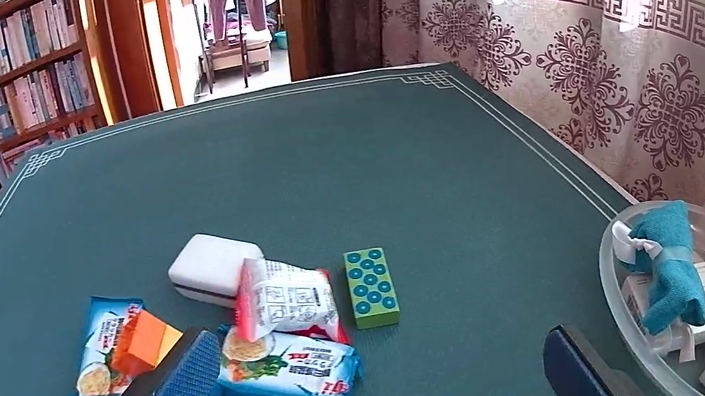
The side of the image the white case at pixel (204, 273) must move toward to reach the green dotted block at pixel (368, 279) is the right.
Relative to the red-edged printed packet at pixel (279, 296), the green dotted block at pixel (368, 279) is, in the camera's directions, 5.3cm right, 0.5cm up and 3.9cm forward.
